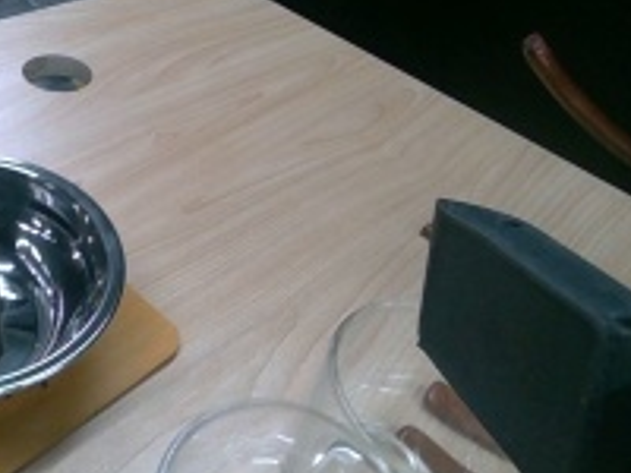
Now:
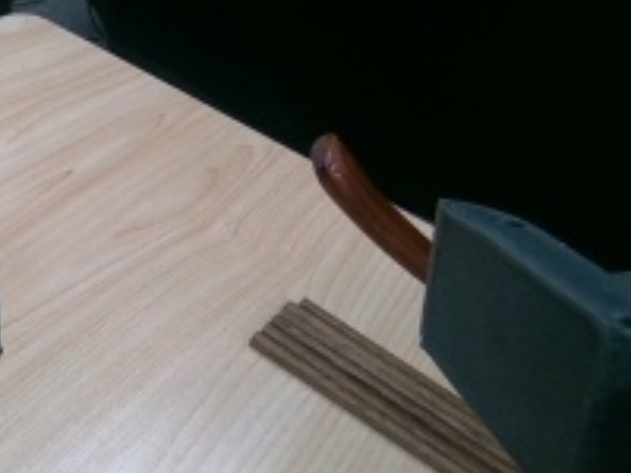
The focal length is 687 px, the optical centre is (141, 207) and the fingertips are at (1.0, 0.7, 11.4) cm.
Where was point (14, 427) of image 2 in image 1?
[236, 265]
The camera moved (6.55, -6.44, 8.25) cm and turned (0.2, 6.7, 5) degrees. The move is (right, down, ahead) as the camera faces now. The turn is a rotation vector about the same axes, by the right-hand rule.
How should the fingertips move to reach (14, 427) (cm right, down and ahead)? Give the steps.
Same point in image 1: (236, 265)
Lens distortion: small
With the camera's turn undone = (236, 265) rotated by (-0.2, -6.7, -5) degrees = (160, 262)
Parallax in y = 262 - 427 = -165 px
Pixels from centre = 262 - 207 = 55 px
Depth = (focal length * move down - pixels from centre * move ahead) / parallax = (687 * (-6.44) - 55 * 8.25) / (-165) = (-4424.28 - 453.75) / (-165) = -4878.03 / (-165) = 29.6 cm
Right of the camera = (x - centre x) * depth / focal length = (14 - 141) * 29.6 / 687 = -5.5 cm
Down from the camera = (y - centre y) * depth / focal length = (427 - 207) * 29.6 / 687 = 9.5 cm
From the fingertips = (right, down, depth) - fingertips = (-5.5, 9.5, 29.6) - (1.0, 0.7, 11.4) = (-6.5, 8.8, 18.2) cm
Would closing now pinch that exact spot? no
